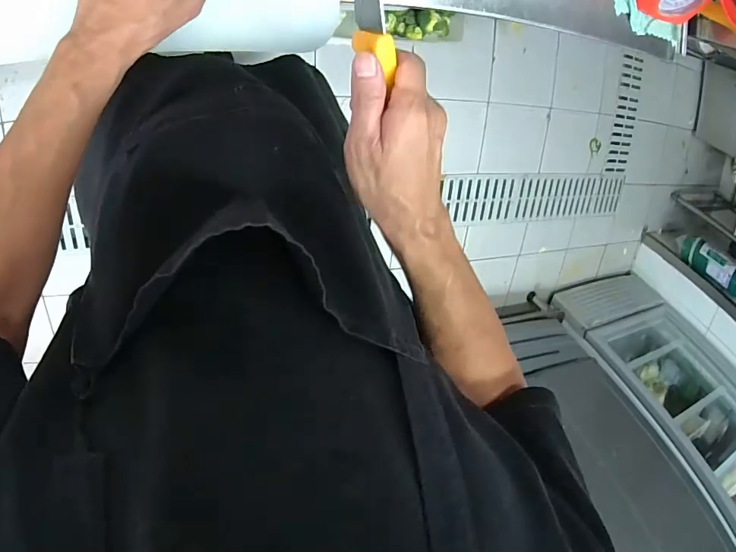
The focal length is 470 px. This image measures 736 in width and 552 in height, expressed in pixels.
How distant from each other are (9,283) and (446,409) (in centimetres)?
29.4

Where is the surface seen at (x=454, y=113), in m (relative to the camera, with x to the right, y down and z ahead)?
(0.312, -0.523, 1.479)

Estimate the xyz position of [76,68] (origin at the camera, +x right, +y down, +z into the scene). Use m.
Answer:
(-0.187, -0.141, 0.244)

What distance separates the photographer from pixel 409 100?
29.0 cm

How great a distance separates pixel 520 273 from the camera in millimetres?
1996

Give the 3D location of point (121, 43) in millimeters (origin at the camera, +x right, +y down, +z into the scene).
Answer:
(-161, -163, 259)

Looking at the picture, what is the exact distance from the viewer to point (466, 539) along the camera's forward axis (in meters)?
0.194

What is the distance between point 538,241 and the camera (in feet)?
6.352

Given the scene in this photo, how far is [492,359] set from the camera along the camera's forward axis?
38.2cm

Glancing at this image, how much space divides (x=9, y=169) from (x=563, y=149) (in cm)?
187.8

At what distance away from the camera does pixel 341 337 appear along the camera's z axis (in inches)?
10.55

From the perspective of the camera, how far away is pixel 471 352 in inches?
14.79

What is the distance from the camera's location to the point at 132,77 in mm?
655

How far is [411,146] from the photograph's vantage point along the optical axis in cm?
30.0
